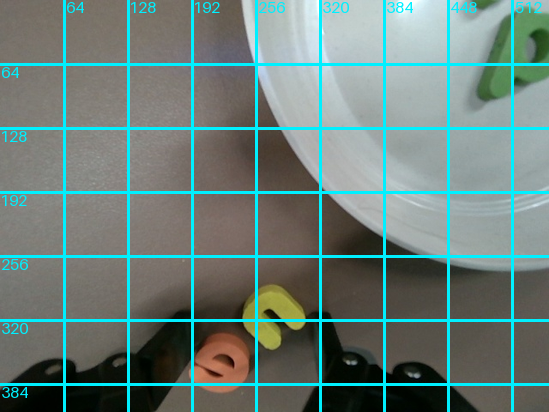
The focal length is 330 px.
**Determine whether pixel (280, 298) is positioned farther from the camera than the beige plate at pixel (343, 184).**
yes

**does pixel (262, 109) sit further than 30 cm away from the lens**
no

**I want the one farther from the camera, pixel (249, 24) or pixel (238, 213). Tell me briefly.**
Pixel (238, 213) is further.

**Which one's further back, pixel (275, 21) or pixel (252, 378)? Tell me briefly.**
It would be pixel (252, 378).

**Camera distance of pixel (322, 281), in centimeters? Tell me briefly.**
Roughly 15.0 cm.

